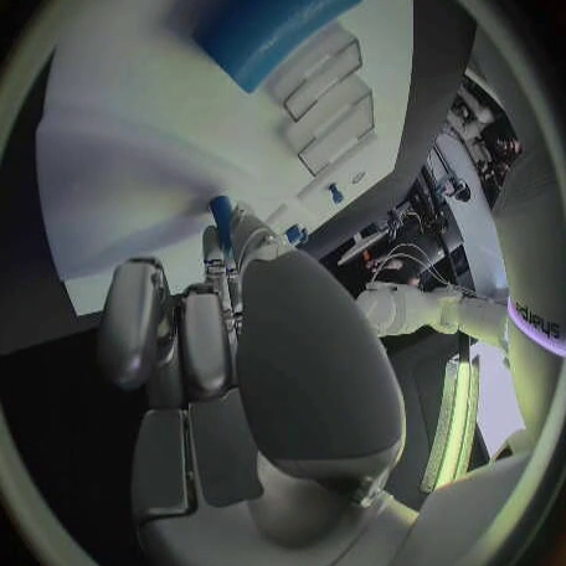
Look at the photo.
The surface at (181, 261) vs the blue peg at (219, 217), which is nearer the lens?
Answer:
The blue peg at (219, 217), by the look of it.
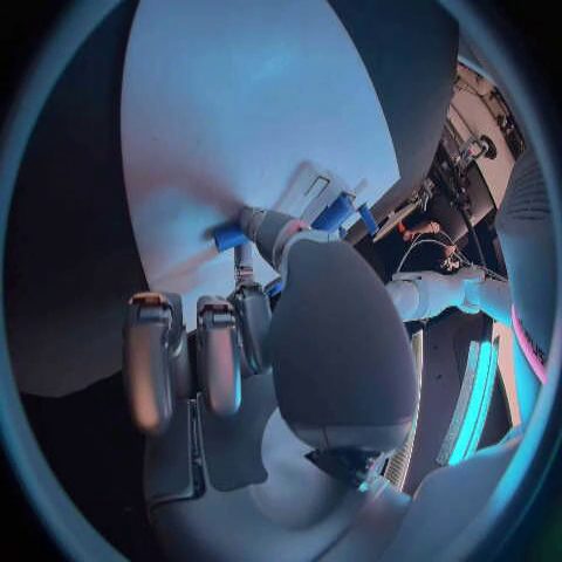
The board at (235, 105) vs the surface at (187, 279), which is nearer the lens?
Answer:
The board at (235, 105), by the look of it.
